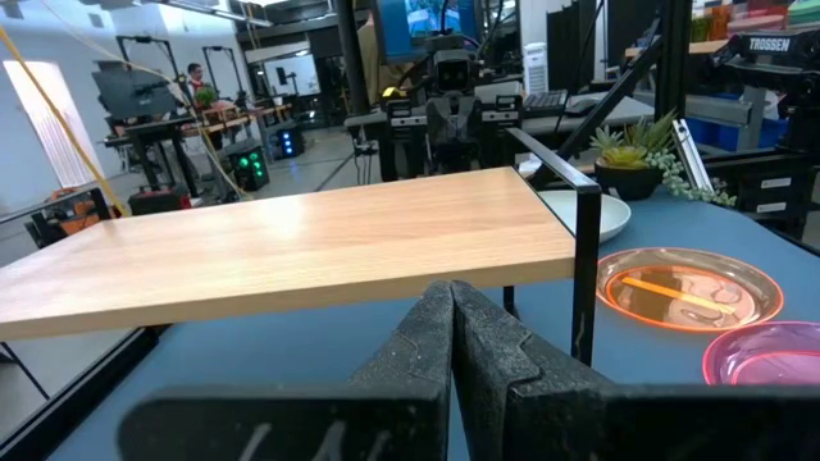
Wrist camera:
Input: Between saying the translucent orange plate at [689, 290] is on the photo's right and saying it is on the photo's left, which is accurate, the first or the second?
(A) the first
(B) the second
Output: (A)
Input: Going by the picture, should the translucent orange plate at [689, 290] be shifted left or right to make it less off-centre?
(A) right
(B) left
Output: (B)
